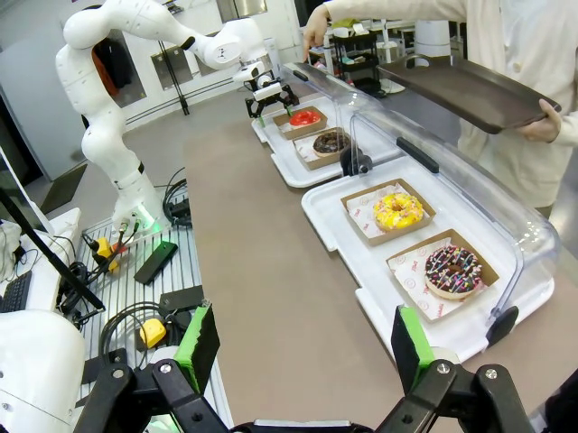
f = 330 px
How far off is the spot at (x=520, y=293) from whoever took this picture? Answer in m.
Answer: 0.35
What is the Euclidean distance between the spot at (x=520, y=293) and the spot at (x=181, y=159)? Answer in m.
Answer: 2.89
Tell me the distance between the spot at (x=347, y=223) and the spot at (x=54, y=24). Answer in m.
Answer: 4.16
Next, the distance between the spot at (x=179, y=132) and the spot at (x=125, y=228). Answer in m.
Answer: 2.72
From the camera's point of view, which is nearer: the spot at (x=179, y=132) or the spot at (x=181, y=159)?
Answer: spot at (x=181, y=159)
